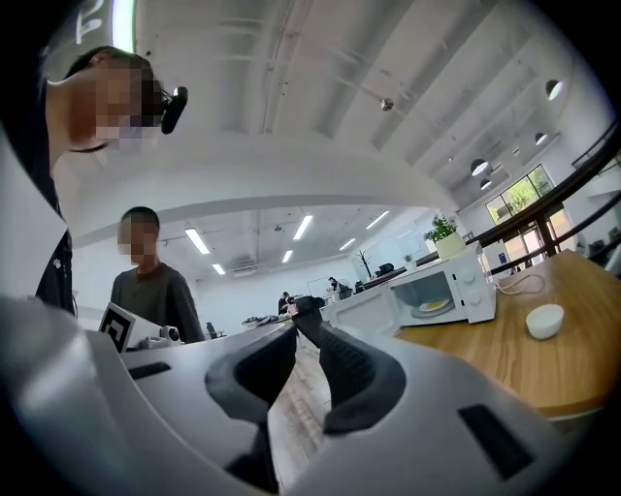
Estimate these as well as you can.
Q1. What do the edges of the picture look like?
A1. Dark and curved, like a fisheye lens

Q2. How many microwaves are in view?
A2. One

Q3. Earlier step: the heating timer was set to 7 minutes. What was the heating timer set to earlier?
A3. The heating timer was set to 7 minutes.

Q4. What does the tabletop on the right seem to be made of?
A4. Wood

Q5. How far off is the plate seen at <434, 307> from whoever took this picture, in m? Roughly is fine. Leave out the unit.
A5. 0.5

